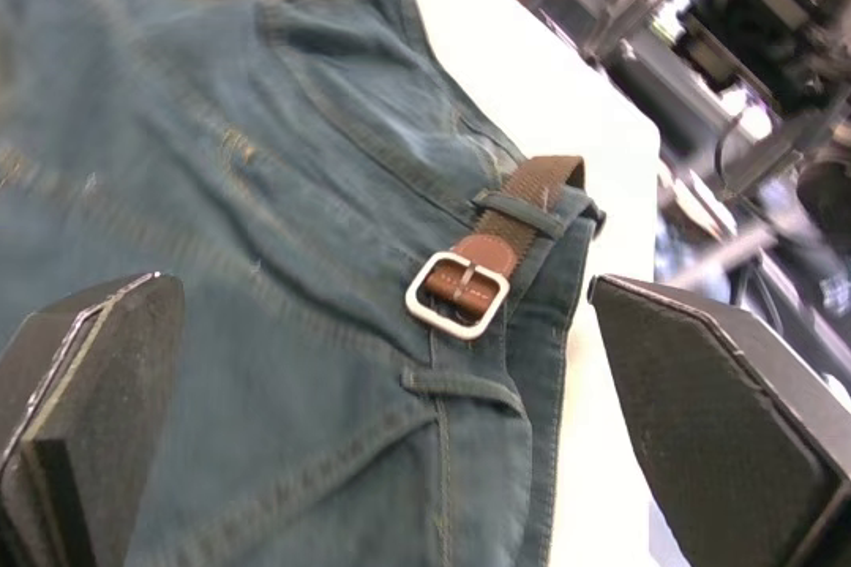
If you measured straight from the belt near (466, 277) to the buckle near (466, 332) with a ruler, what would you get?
3.1 cm
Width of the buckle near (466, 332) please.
4.1 cm
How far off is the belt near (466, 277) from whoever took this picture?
30.2 cm
